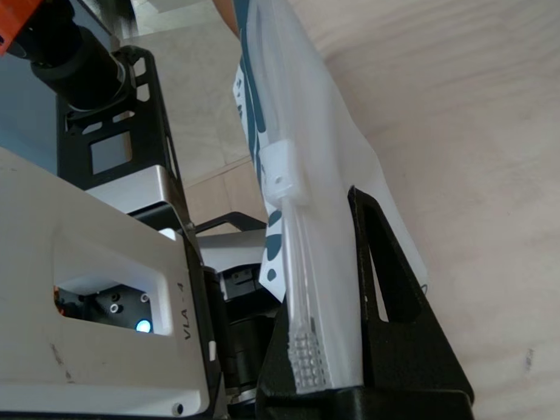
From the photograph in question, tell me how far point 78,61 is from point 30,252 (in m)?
0.334

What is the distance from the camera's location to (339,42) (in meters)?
0.275

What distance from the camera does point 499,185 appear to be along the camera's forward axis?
0.204 m

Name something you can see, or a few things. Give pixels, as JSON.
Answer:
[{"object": "white slider", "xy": [283, 173]}]

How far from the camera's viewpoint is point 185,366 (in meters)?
0.371

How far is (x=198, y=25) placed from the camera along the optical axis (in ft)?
5.095

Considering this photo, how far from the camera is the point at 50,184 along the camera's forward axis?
27.8cm

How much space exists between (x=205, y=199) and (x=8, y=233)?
101.2 cm

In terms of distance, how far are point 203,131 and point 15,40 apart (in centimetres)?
90.9

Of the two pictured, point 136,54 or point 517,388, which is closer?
point 517,388

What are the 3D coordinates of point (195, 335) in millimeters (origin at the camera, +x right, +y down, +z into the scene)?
(-87, 130, 412)

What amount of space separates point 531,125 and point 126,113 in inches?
19.40

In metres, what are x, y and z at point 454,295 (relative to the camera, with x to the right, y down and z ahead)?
(0.089, 0.044, 0.193)

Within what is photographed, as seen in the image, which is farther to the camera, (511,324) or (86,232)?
(86,232)

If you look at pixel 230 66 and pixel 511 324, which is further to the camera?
pixel 230 66

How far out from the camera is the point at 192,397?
1.226ft

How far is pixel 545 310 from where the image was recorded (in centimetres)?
17.6

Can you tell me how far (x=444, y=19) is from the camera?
10.02 inches
